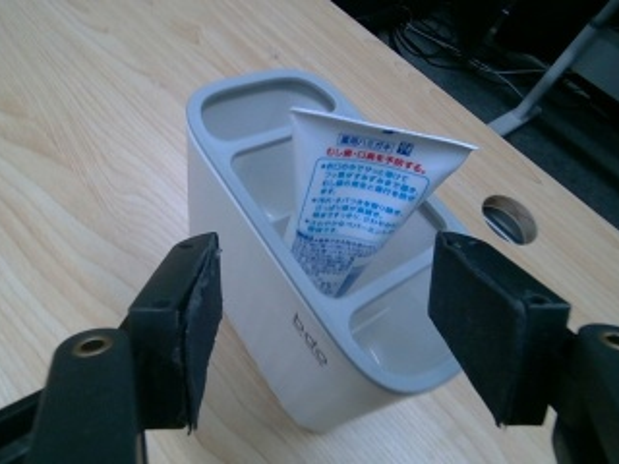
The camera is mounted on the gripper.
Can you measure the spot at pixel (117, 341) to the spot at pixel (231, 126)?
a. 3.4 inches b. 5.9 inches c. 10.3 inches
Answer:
b. 5.9 inches
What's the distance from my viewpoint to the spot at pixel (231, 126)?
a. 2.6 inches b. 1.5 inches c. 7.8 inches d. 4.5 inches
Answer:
c. 7.8 inches
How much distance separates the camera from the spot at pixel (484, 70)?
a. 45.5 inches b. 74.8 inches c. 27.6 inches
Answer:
b. 74.8 inches
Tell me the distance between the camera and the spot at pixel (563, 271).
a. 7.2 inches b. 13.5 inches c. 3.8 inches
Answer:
b. 13.5 inches
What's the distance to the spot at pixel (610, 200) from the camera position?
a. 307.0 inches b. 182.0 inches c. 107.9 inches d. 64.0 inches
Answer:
d. 64.0 inches
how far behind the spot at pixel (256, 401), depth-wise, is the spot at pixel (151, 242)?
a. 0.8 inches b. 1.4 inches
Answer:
b. 1.4 inches
